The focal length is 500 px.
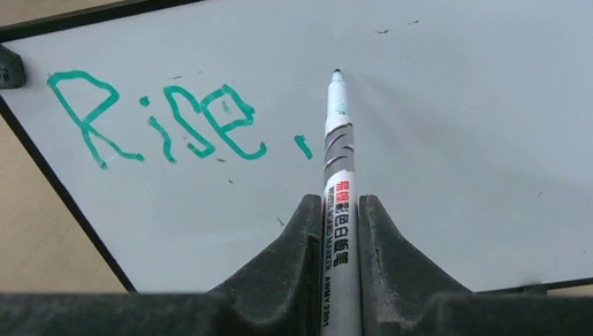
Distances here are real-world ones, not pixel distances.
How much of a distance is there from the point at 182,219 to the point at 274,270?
19.6cm

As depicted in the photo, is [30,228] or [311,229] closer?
[311,229]

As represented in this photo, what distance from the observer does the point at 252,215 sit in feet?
0.88

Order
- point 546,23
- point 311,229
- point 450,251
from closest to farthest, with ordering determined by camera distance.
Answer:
point 311,229 < point 546,23 < point 450,251

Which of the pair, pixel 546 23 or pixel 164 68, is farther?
pixel 164 68

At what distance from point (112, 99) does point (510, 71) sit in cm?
17.6

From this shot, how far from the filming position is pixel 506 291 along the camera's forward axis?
0.946 feet

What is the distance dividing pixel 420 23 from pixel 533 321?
0.18 m

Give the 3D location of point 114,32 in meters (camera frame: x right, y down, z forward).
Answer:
(-0.074, -0.056, 0.213)

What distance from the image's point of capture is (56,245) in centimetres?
40.8

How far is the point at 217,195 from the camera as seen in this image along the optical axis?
0.26 meters

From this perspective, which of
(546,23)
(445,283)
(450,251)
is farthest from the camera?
(450,251)

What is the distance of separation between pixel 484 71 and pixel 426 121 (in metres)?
0.03

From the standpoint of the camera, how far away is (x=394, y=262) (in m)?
0.09

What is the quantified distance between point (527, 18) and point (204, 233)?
193 mm

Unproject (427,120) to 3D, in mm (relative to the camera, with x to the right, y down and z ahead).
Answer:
(60, -22, 223)

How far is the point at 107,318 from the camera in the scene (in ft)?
0.12

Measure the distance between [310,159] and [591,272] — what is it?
17.7 cm

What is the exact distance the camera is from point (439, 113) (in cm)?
22.0

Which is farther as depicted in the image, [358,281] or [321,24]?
[321,24]

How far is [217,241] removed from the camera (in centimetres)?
28.4

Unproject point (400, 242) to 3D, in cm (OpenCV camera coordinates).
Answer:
(2.1, 1.5, 10.2)

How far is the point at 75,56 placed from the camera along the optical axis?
22.2cm
